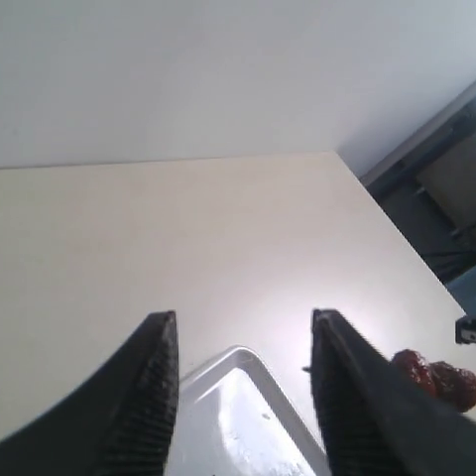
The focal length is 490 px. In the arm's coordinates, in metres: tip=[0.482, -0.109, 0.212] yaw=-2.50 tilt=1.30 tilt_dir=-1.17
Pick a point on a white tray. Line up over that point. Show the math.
White tray: at (237, 428)
Spot straight below the gripper: below the picture
Gap right in the picture: about 0.197 m
Gap up in the picture: about 0.123 m
Picture right, in the arm's axes = (cos(yaw), sin(yaw)) = (cos(-2.50), sin(-2.50)) = (-0.801, -0.598)
Picture up, in the arm's axes = (-sin(yaw), cos(yaw)) = (0.598, -0.801)
Move = gap right * picture right + gap up * picture up = 0.197 * (-0.801, -0.598) + 0.123 * (0.598, -0.801) = (-0.084, -0.216) m
Goal = tip + move = (0.482, -0.109) + (-0.084, -0.216) = (0.398, -0.325) m
Length of the move = sqrt((-0.084)^2 + (-0.216)^2) = 0.232 m
Lined up already (within 0.02 m)? 0.232 >= 0.02, so no
